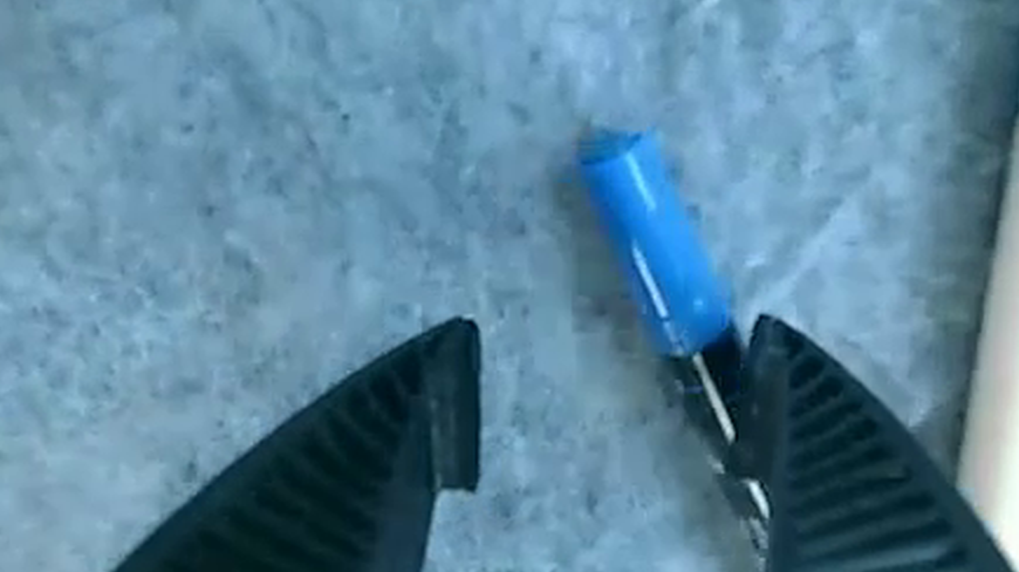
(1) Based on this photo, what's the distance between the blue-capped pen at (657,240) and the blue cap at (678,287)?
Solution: about 0.6 centimetres
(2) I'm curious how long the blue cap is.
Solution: about 2.7 centimetres
